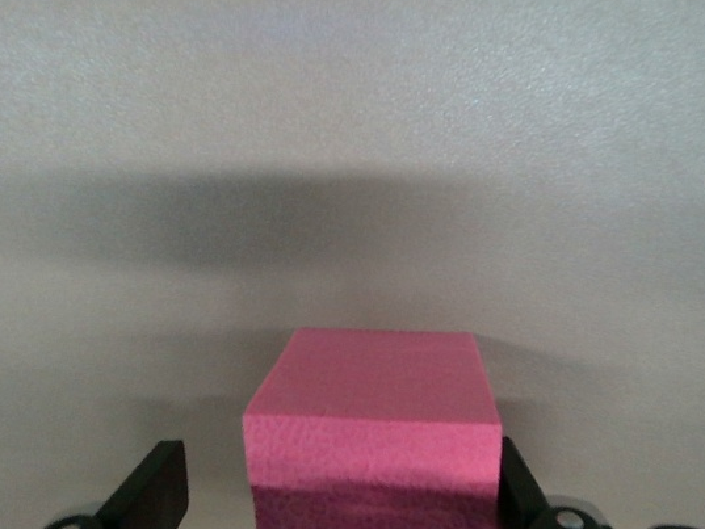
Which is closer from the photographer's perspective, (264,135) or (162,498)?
(162,498)

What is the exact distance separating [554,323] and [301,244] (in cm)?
8.5

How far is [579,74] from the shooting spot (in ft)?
0.470

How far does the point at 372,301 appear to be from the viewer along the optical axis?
0.167 m

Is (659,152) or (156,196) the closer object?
(659,152)

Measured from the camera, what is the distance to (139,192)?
0.554ft

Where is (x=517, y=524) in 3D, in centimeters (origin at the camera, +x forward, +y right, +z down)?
(11.3, 3.7, 5.9)

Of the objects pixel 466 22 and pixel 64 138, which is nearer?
pixel 466 22

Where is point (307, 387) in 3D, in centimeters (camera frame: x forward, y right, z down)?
(12.9, -1.1, 3.1)

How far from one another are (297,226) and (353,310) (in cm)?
3.3

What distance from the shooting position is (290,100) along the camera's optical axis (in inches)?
6.13

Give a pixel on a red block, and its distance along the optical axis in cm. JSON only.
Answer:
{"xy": [372, 448], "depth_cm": 11.5}

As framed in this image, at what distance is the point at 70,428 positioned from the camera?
19.4 cm

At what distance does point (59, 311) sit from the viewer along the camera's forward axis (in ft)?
0.600

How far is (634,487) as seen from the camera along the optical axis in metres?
0.170

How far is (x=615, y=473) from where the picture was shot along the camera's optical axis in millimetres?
169

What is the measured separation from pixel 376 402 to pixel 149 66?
4.85 inches

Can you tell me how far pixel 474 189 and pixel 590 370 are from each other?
0.231 feet
